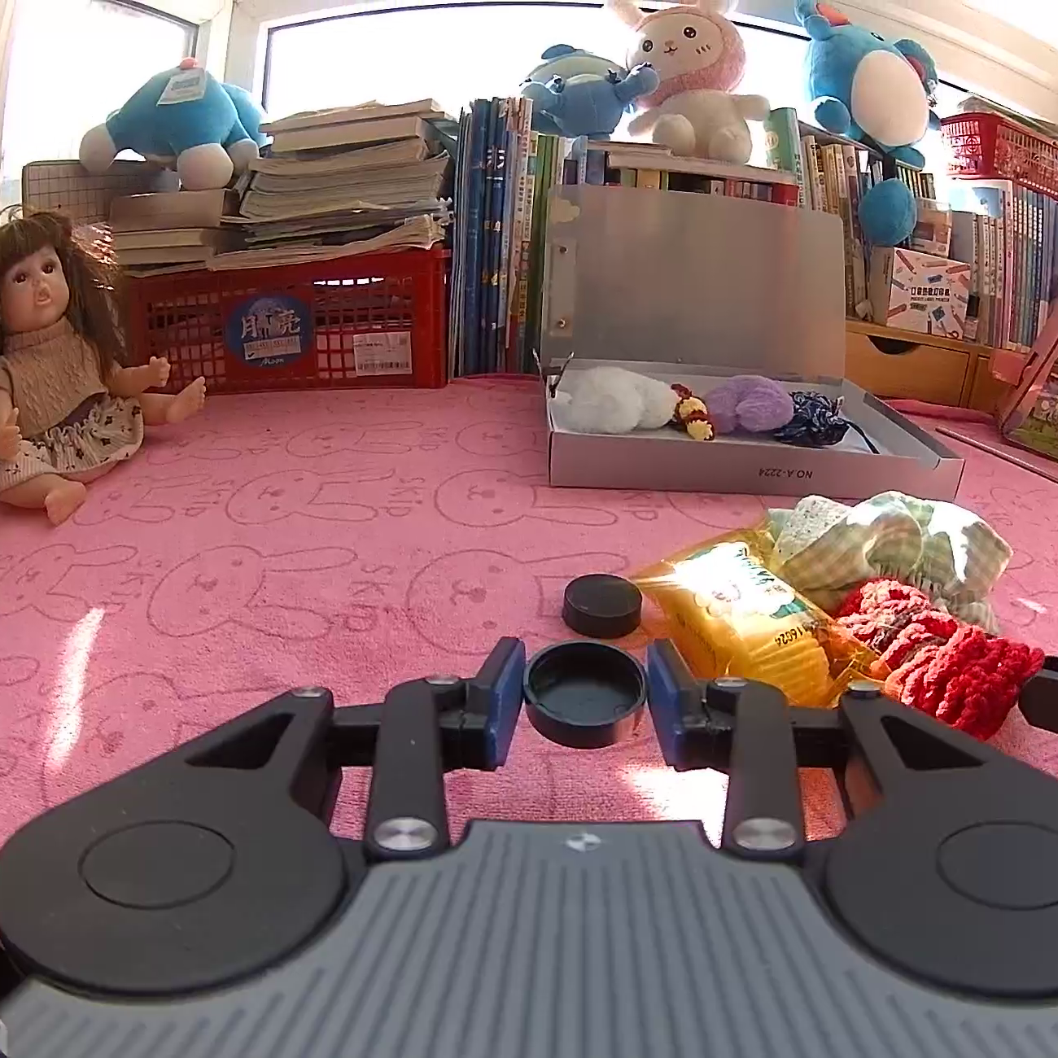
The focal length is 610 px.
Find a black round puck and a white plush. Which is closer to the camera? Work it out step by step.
Black round puck: pixel (603, 608), depth ≈ 24.9 cm
White plush: pixel (598, 398), depth ≈ 45.3 cm
Depths: 24.9 < 45.3
Closer to the camera: black round puck
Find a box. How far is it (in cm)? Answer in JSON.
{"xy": [920, 291], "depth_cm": 60.6}
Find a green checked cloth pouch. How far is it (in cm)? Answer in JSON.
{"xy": [933, 545], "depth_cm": 23.5}
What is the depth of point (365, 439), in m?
0.444
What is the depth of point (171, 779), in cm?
5.9
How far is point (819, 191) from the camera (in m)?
0.614
